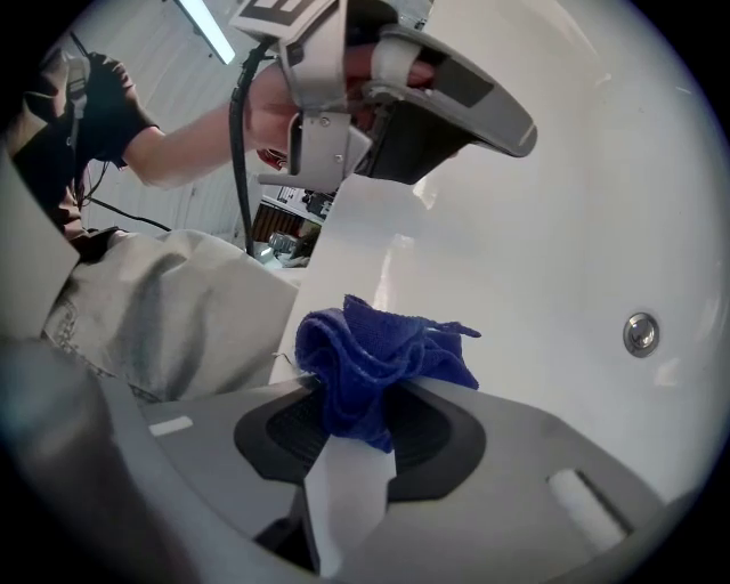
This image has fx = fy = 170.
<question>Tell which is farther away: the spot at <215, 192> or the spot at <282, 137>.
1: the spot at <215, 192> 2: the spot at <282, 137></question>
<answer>1</answer>
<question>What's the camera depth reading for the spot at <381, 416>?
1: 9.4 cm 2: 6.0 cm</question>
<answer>1</answer>
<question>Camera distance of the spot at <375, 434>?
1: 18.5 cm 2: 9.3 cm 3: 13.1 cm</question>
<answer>2</answer>
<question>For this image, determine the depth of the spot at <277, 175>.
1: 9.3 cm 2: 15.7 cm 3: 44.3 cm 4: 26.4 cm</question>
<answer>1</answer>
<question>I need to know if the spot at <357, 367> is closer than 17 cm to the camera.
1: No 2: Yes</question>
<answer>2</answer>
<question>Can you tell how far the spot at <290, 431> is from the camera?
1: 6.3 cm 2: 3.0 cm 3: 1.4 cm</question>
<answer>1</answer>
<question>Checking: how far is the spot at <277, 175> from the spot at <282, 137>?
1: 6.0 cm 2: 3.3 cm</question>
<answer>2</answer>
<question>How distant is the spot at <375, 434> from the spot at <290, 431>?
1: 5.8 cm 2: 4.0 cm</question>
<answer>1</answer>
